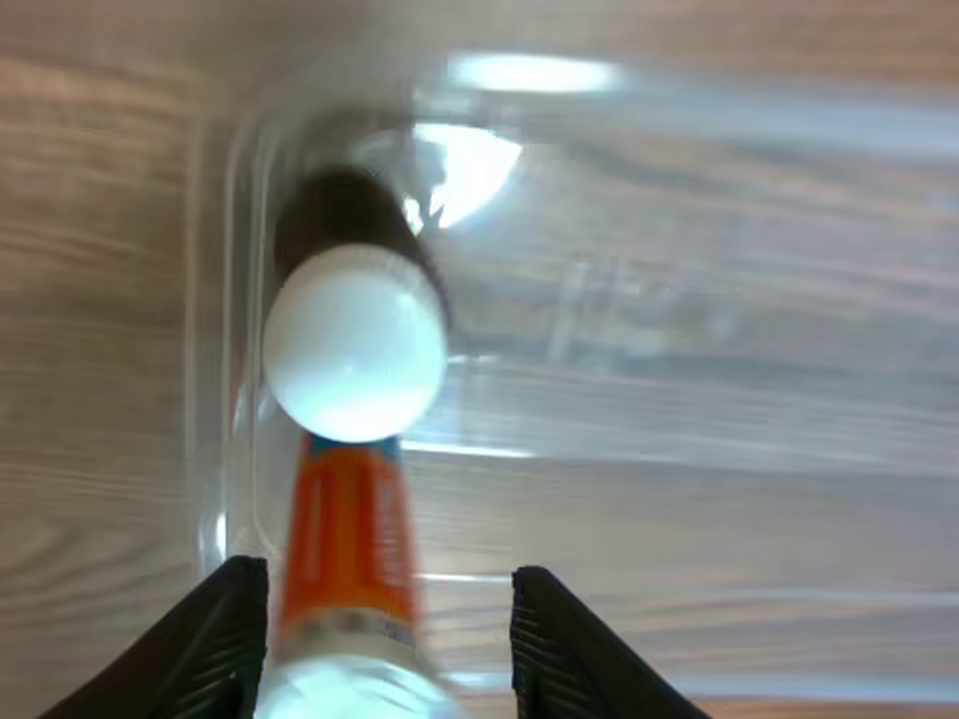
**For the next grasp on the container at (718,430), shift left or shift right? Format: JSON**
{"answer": "right"}

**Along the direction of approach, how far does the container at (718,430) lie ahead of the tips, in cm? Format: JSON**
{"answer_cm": 13}

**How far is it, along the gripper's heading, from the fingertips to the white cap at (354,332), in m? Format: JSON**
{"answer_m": 0.02}

